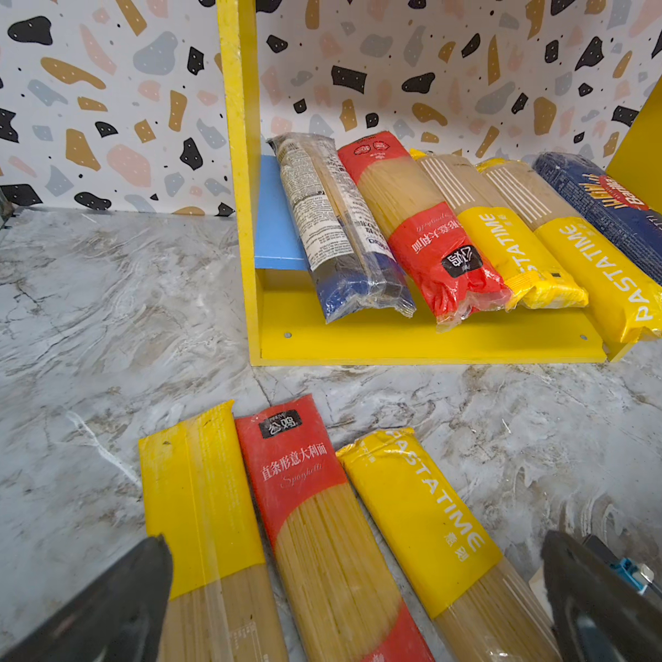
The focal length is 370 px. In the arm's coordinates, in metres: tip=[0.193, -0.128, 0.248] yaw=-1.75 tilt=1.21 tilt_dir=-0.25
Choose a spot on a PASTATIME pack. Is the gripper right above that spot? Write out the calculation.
PASTATIME pack: pixel (415, 516)
Spot straight below the gripper: below the image
Gap right in the image: about 0.090 m
Gap up in the image: about 0.092 m
Image right, in the arm's axes = (cos(yaw), sin(yaw)) = (cos(-1.75), sin(-1.75)) = (-0.178, -0.984)
Image up, in the arm's axes = (-sin(yaw), cos(yaw)) = (0.984, -0.178)
Move = gap right * image right + gap up * image up = 0.090 * (-0.178, -0.984) + 0.092 * (0.984, -0.178) = (0.075, -0.105) m
New position = tip + move = (0.193, -0.128) + (0.075, -0.105) = (0.268, -0.233) m
Length of the move = sqrt(0.075^2 + (-0.105)^2) = 0.129 m
Lined up (within 0.02 m)? 0.129 >= 0.02, so no
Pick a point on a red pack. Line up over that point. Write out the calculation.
Red pack: pixel (294, 458)
Spot straight below the gripper: below the image
Gap right in the image: about -0.019 m
Gap up in the image: about 0.133 m
Image right, in the arm's axes = (cos(yaw), sin(yaw)) = (cos(-1.75), sin(-1.75)) = (-0.178, -0.984)
Image up, in the arm's axes = (-sin(yaw), cos(yaw)) = (0.984, -0.178)
Move = gap right * image right + gap up * image up = -0.019 * (-0.178, -0.984) + 0.133 * (0.984, -0.178) = (0.134, -0.005) m
New position = tip + move = (0.193, -0.128) + (0.134, -0.005) = (0.327, -0.133) m
Length of the move = sqrt(0.134^2 + (-0.005)^2) = 0.134 m
Lined up already (within 0.02 m)? 0.134 >= 0.02, so no
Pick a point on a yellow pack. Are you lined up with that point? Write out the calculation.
Yellow pack: pixel (203, 488)
Spot straight below the gripper: below the image
Gap right in the image: about -0.092 m
Gap up in the image: about 0.106 m
Image right, in the arm's axes = (cos(yaw), sin(yaw)) = (cos(-1.75), sin(-1.75)) = (-0.178, -0.984)
Image up, in the arm's axes = (-sin(yaw), cos(yaw)) = (0.984, -0.178)
Move = gap right * image right + gap up * image up = -0.092 * (-0.178, -0.984) + 0.106 * (0.984, -0.178) = (0.121, 0.072) m
New position = tip + move = (0.193, -0.128) + (0.121, 0.072) = (0.314, -0.056) m
Length of the move = sqrt(0.121^2 + 0.072^2) = 0.141 m
Lined up (within 0.02 m)? 0.141 >= 0.02, so no
